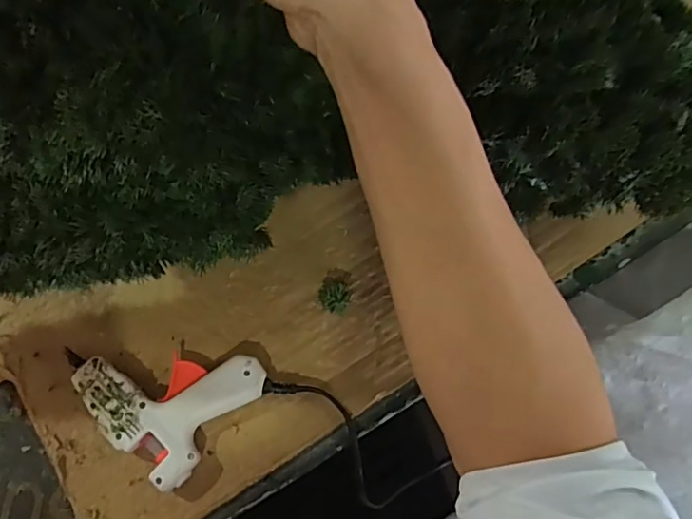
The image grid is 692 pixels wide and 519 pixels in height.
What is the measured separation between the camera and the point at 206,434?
419 mm

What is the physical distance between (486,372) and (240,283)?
261 mm

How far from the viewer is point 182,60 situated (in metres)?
0.271

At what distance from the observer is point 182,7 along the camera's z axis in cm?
27.4

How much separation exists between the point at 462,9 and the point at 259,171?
0.447 ft

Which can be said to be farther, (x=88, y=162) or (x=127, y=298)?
(x=127, y=298)

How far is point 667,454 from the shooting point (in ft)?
1.588

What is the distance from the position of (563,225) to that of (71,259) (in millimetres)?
390

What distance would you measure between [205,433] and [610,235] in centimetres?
37.7

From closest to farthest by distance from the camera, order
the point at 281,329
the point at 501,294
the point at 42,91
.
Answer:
the point at 501,294
the point at 42,91
the point at 281,329

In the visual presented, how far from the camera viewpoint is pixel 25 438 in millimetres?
416

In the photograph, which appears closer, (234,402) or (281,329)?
(234,402)

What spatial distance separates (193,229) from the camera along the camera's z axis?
0.301 metres

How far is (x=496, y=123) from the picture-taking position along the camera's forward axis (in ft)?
0.971

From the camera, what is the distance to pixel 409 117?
0.746 ft

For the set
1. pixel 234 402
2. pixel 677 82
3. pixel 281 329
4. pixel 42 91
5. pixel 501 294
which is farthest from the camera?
pixel 281 329

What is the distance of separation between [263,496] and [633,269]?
17.98 inches

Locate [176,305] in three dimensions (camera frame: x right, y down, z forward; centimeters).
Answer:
(-14.2, 3.9, 45.0)

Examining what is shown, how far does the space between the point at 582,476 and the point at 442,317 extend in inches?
3.61

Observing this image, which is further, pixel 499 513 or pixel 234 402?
pixel 234 402

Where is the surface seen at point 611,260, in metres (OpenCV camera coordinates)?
(0.227, 0.001, 0.490)

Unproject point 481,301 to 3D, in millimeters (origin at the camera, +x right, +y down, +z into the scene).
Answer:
(59, 19, 245)

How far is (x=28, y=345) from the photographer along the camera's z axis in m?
0.432
